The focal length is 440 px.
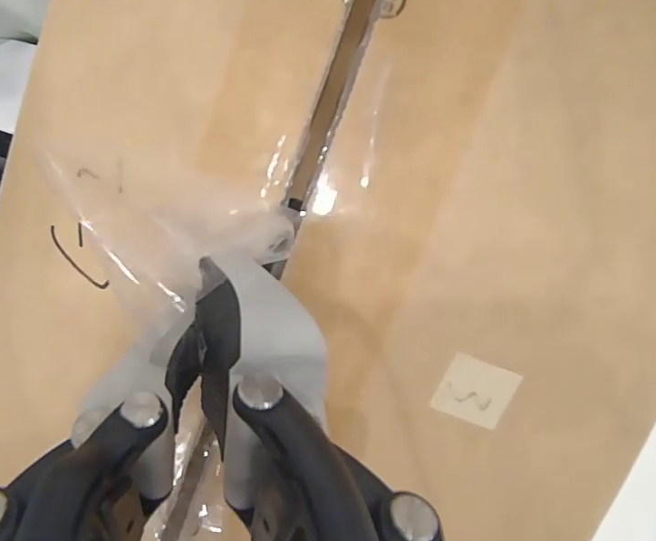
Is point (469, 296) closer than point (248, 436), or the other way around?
point (248, 436)

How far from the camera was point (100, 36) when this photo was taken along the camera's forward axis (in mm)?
143

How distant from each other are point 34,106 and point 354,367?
152 millimetres

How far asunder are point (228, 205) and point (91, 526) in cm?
10.3

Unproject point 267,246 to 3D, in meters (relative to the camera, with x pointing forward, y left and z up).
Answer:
(0.136, 0.020, 0.007)

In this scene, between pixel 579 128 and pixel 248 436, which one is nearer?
pixel 248 436

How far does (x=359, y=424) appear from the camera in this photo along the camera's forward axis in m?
0.139

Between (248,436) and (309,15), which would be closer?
(248,436)

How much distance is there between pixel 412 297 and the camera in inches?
5.45

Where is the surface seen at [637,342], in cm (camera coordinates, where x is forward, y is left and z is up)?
(14.1, -8.7, -2.1)

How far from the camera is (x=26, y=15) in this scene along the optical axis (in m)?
0.553

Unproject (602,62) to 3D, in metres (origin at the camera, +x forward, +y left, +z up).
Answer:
(0.135, -0.074, 0.056)

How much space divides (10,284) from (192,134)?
0.311 ft

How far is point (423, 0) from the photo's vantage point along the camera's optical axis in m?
0.134

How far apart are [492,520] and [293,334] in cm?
9.5

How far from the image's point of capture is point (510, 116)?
0.445 feet

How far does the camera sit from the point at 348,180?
0.137 m

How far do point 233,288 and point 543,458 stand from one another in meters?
0.107

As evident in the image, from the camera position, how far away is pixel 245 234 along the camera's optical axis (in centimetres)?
13.7

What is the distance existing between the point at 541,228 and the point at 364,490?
0.311ft

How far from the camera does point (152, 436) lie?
0.075 metres
